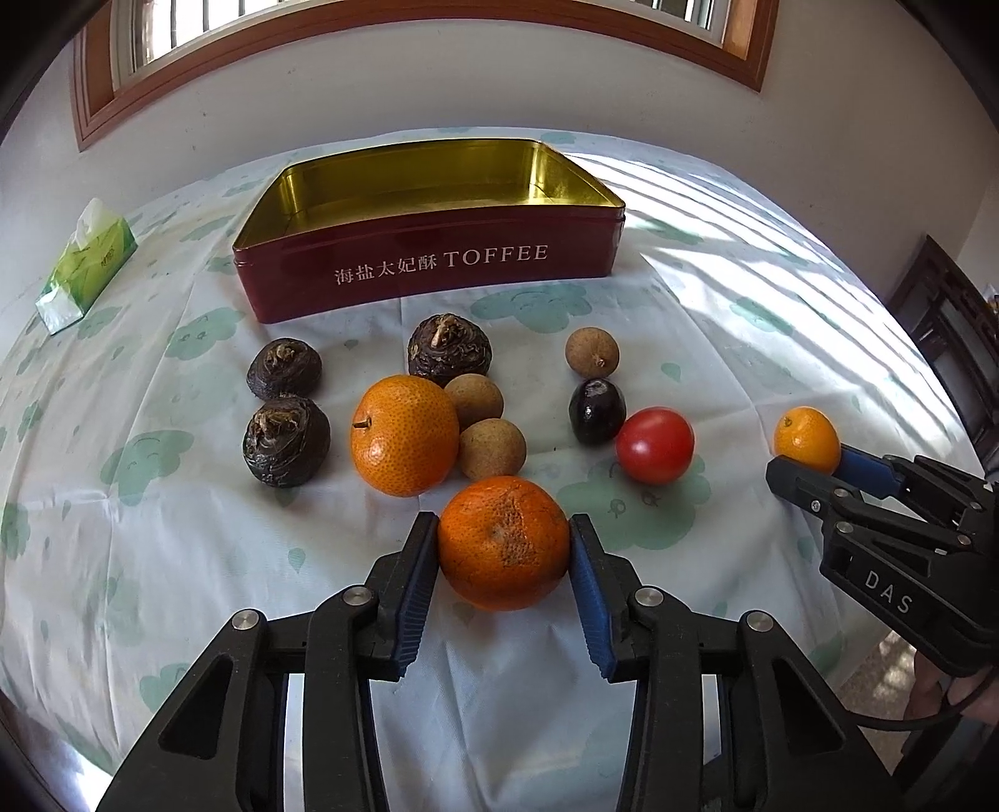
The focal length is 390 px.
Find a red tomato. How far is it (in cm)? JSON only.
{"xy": [654, 445], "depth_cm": 13.3}
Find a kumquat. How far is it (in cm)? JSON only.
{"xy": [807, 439], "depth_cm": 13.6}
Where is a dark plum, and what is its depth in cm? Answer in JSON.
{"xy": [597, 411], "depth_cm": 14.6}
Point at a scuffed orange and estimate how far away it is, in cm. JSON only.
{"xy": [503, 542], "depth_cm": 9.9}
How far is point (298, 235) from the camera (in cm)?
15.8
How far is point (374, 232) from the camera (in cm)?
17.1
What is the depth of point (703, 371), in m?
0.189
